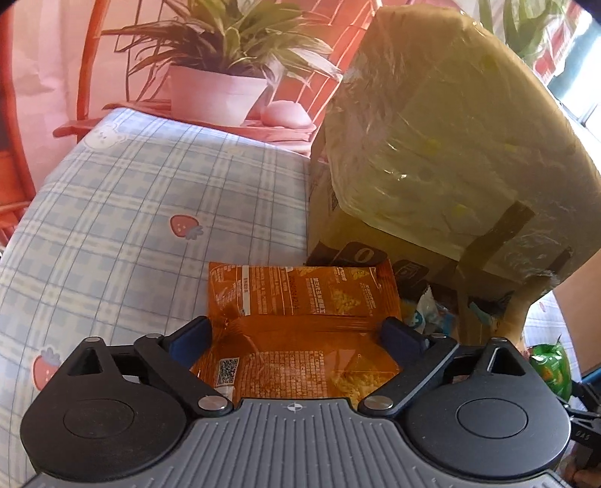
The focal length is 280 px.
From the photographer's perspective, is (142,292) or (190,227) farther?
(190,227)

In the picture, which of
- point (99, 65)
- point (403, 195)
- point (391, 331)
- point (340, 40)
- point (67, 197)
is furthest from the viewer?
point (340, 40)

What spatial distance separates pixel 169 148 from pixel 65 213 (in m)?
0.133

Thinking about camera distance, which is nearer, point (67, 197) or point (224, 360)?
point (224, 360)

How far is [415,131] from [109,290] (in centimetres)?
21.3

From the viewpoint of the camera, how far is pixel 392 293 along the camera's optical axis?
18.4cm

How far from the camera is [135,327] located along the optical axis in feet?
0.508

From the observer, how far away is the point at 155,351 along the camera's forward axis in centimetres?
8.1

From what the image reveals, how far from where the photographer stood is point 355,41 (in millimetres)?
311

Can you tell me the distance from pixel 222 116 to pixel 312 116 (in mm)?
145

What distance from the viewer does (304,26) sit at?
10.95 inches

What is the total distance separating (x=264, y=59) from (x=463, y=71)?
0.301 metres

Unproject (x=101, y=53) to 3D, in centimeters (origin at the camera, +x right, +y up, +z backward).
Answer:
(-24.7, 25.4, -22.0)

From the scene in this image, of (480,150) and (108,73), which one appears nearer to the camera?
(480,150)

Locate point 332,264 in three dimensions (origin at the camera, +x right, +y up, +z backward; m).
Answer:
(0.029, -0.009, -0.219)

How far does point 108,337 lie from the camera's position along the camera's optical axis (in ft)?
0.470

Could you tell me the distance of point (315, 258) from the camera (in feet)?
0.718

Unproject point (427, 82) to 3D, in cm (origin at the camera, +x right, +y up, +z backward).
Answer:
(6.4, 8.4, -10.7)

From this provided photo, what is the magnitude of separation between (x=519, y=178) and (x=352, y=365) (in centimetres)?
15.4

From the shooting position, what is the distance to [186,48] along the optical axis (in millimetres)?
264

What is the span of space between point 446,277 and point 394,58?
0.581 feet

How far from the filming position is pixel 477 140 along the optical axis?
12.1cm

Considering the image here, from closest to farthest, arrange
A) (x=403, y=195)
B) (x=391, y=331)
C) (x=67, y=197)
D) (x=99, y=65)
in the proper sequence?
(x=391, y=331), (x=403, y=195), (x=67, y=197), (x=99, y=65)
